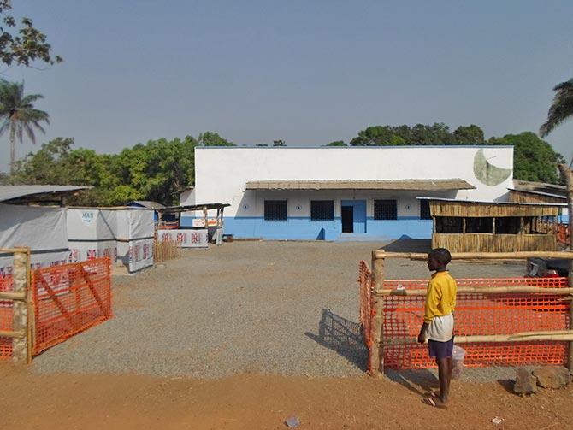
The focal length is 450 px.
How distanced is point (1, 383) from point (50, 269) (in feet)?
5.00

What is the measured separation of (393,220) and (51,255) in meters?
21.2

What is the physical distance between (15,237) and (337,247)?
15378mm

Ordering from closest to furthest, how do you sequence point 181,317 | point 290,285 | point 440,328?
point 440,328
point 181,317
point 290,285

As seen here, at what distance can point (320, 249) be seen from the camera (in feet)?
70.9

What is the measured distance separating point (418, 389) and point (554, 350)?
1.90 metres

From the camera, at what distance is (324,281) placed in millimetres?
11531

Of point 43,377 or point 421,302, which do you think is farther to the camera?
point 421,302

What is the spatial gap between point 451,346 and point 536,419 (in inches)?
36.4

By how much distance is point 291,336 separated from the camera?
6512mm

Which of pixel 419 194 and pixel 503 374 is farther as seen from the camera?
pixel 419 194

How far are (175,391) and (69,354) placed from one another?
2.04 metres

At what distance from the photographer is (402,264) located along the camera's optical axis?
16125 millimetres

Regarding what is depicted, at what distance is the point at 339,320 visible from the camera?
293 inches

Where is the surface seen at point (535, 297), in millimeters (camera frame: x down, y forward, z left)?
(1027, 5539, -3087)

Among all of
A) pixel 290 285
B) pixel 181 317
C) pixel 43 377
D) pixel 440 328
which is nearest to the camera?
pixel 440 328

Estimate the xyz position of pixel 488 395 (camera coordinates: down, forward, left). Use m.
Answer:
(1.82, 4.50, -2.03)

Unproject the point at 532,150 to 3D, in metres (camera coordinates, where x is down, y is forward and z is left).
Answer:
(-6.98, 48.66, -26.74)

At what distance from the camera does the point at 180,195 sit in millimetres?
41094

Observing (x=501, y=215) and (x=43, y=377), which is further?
(x=501, y=215)

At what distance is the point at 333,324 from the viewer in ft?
23.6

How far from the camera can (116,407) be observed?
14.1 feet

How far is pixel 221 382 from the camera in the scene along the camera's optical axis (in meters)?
4.86
